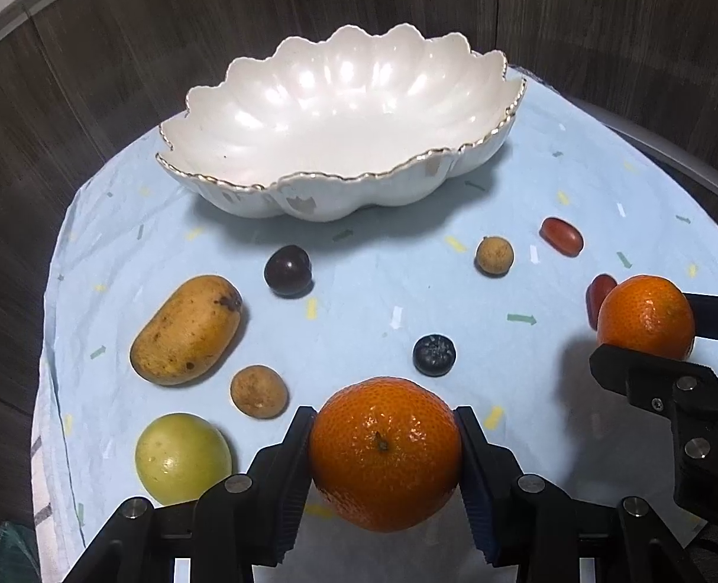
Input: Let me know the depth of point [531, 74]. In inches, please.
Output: The camera is 14.2 in from point [531, 74].
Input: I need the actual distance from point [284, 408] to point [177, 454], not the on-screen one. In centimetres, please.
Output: That's roughly 6.1 cm.
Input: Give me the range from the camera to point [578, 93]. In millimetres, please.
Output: About 397 mm from the camera.
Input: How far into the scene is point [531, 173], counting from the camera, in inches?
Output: I'd say 9.7 in.
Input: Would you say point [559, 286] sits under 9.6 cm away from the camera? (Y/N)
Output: N
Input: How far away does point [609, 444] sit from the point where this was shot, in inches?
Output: About 5.2 in from the camera.
